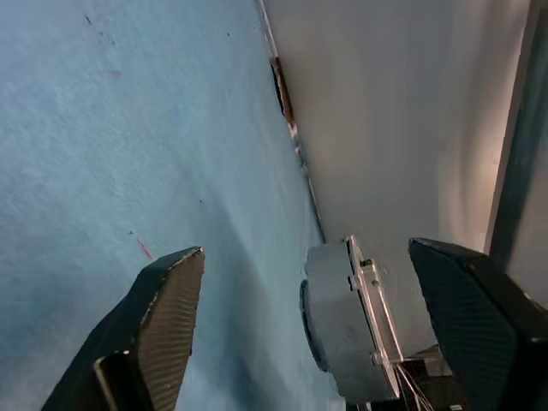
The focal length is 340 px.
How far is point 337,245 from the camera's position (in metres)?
0.180

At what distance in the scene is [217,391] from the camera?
0.168 meters

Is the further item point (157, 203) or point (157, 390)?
point (157, 203)

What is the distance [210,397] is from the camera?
161 millimetres

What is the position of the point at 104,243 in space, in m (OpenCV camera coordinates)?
(-0.058, 0.012, 0.114)

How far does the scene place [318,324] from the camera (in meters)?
0.154

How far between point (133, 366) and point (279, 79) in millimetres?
528

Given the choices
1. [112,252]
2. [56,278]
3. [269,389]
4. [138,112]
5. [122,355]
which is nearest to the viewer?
[122,355]

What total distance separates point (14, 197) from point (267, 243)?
232mm

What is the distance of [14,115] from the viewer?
9.0cm

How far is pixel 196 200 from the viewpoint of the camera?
18.7 cm

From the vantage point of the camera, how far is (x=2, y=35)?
9.0cm

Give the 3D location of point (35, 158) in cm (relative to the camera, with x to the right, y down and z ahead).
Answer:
(-6.7, -1.4, 9.4)

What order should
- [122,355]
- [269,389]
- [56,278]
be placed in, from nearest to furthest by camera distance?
[122,355] → [56,278] → [269,389]

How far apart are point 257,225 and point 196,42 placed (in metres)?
0.147

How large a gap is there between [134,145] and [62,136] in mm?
36

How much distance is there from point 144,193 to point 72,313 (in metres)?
0.058

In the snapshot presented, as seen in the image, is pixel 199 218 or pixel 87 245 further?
pixel 199 218

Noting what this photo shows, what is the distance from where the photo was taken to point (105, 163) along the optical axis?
0.121m

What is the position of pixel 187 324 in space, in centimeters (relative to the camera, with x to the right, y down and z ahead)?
(-2.3, 3.1, 9.1)

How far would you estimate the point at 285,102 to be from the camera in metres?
0.554

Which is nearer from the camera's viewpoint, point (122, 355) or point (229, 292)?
point (122, 355)

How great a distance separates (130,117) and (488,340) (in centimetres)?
14.2
